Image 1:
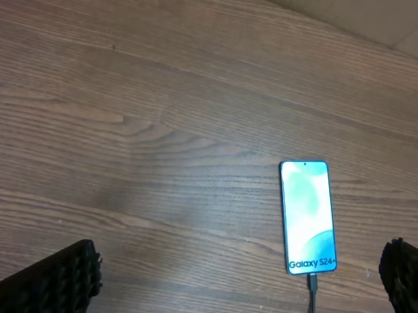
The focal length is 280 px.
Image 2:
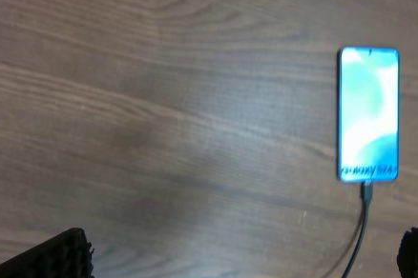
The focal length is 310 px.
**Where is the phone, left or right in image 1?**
right

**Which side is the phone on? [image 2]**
right

